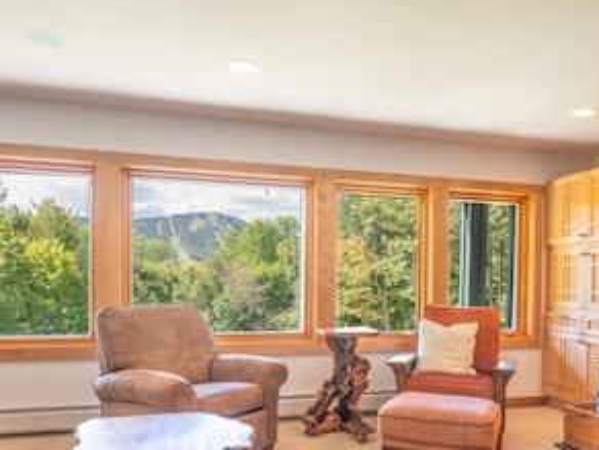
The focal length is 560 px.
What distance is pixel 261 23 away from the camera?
288 centimetres

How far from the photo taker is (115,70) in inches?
143

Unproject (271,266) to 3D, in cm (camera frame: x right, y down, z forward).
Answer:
(-20, 38, 472)

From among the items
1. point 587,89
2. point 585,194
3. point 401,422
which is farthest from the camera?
point 585,194

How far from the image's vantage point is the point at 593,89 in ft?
11.4

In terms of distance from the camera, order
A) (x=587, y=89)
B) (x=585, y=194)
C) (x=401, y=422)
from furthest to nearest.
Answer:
(x=585, y=194)
(x=587, y=89)
(x=401, y=422)

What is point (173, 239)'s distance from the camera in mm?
4602

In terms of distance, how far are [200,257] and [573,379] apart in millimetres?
3323

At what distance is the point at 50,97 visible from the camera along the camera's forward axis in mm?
4221

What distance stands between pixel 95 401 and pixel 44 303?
0.83m

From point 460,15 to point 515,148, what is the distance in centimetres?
267

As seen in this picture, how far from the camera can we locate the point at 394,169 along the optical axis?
15.7ft

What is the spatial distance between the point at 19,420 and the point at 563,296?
442cm

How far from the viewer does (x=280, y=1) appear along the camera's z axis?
2.65 meters

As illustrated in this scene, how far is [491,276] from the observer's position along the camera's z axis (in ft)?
16.8

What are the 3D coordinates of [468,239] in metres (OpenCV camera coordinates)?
(1.63, 0.16, 5.14)

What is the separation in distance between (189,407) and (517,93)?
2.81 metres

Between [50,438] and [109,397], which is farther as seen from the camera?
[50,438]

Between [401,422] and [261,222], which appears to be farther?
[261,222]

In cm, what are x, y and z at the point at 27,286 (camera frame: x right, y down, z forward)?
(-197, 49, 433)

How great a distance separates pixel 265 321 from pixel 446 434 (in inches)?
86.9

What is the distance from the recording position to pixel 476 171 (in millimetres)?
4922

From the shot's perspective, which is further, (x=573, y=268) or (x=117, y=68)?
(x=573, y=268)
